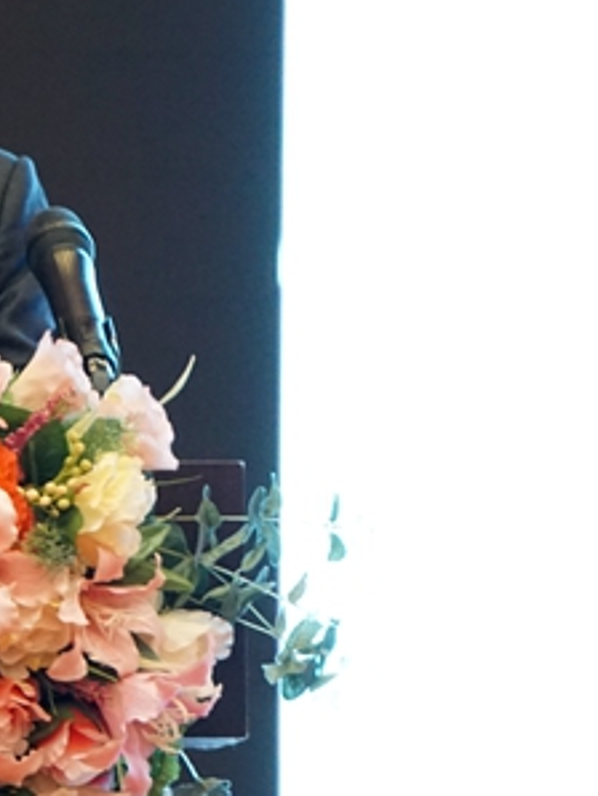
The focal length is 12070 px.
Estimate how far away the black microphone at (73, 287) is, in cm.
872.0
